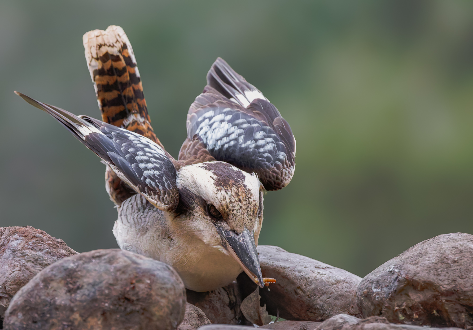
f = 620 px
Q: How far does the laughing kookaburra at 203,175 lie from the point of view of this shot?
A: 0.525 m.
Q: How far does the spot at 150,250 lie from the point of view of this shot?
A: 0.557 m.
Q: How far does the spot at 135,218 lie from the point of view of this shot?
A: 0.575 m.
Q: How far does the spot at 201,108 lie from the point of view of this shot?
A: 0.684 m.
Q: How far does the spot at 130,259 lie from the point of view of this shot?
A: 0.386 m.
